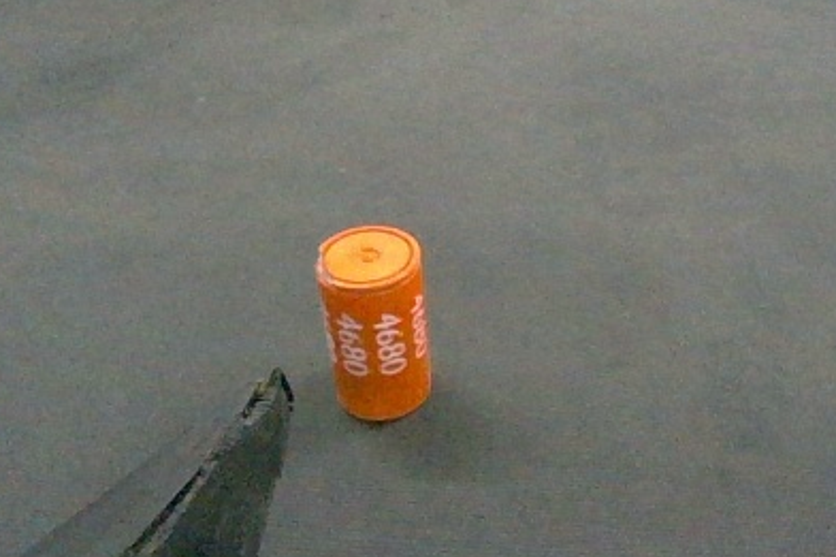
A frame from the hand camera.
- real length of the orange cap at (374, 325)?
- It comes to about 9.1 cm.
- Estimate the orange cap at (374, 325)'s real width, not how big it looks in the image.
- My estimate is 4.4 cm.
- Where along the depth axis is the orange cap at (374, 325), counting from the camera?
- I'd estimate 36.9 cm.
